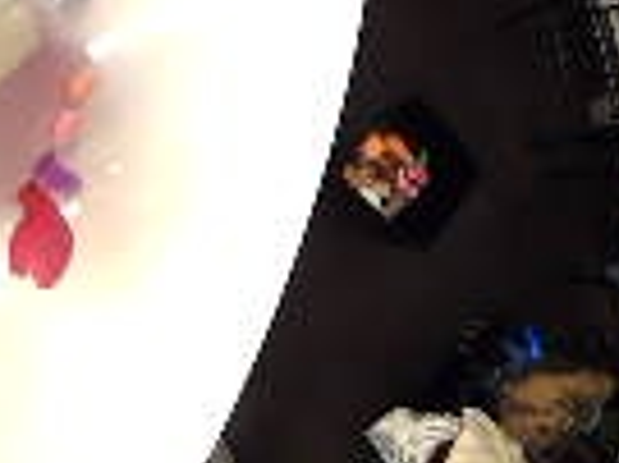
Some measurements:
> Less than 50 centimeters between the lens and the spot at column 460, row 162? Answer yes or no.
no
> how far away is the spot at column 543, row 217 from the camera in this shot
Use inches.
About 47 inches from the camera.
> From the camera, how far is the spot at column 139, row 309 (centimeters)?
About 19 centimeters.
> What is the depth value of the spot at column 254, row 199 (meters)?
I'd say 0.20 meters.
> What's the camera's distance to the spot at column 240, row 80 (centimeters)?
Maybe 19 centimeters.
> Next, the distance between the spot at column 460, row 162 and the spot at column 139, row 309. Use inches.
35 inches
